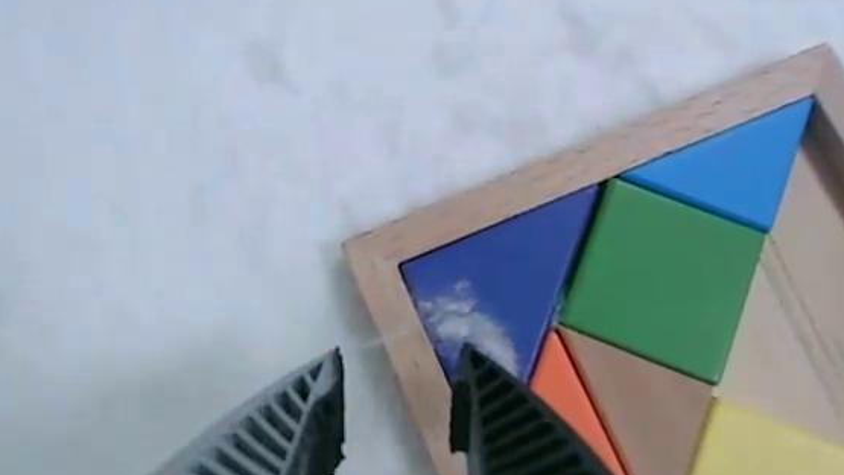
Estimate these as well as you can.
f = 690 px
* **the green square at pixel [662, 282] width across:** 3.5 cm
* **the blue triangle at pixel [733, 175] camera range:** 15.2 cm
